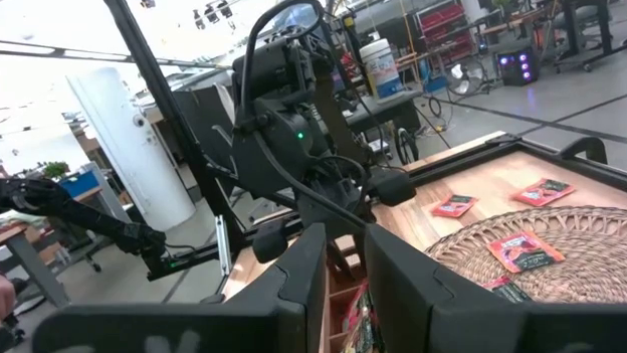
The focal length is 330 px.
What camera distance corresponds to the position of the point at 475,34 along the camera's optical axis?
4.762 metres

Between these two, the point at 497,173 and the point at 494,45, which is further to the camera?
the point at 494,45

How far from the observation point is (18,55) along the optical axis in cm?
312.7

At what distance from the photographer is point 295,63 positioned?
318 mm

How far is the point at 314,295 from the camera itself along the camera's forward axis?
0.071 m

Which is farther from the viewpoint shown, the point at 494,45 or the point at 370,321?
the point at 494,45

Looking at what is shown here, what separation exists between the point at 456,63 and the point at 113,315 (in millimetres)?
5632

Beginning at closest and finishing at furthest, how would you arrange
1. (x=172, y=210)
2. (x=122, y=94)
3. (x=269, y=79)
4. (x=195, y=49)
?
(x=269, y=79) < (x=122, y=94) < (x=172, y=210) < (x=195, y=49)

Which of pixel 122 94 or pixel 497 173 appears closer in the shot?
pixel 497 173

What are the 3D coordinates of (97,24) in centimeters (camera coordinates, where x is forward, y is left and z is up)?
(353.0, 235.4, 165.7)

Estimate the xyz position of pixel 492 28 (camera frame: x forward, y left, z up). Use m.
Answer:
(4.648, -2.570, 2.119)

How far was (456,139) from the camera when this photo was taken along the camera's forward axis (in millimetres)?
3463

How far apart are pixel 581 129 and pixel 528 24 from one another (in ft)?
8.524

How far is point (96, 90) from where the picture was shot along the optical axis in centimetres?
353.6

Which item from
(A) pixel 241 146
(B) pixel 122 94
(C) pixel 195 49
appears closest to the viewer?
(A) pixel 241 146

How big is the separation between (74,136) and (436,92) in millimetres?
5207

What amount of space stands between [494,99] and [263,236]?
473.5 centimetres

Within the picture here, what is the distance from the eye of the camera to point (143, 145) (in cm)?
382.0

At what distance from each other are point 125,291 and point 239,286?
2977mm

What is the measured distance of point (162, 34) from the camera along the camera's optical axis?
4422 millimetres

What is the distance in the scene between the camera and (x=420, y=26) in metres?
4.759

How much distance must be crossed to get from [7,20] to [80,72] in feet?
2.176

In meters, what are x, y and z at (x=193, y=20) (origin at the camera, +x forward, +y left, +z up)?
(4.507, 1.669, 2.163)
